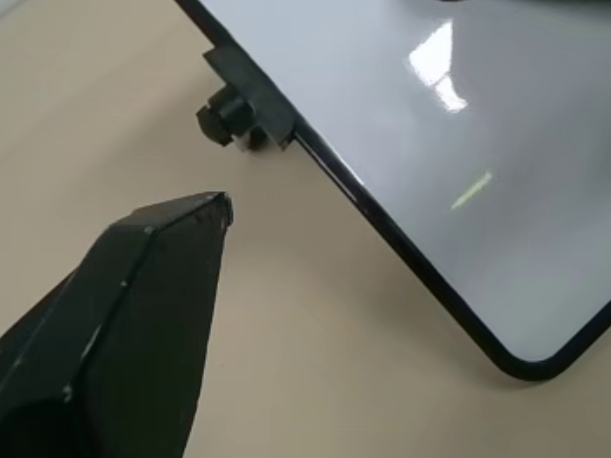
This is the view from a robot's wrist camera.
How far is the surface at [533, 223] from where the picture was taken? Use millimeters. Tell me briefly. The surface at [533, 223] lies at roughly 178mm from the camera.
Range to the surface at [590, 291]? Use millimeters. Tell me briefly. From the viewpoint of this photo, the surface at [590, 291] is 175mm away.
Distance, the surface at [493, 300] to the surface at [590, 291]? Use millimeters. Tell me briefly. The 3D distance between the surface at [493, 300] and the surface at [590, 291] comes to 26mm.
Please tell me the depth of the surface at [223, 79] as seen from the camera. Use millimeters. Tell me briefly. From where the picture was taken, the surface at [223, 79] is about 184mm away.
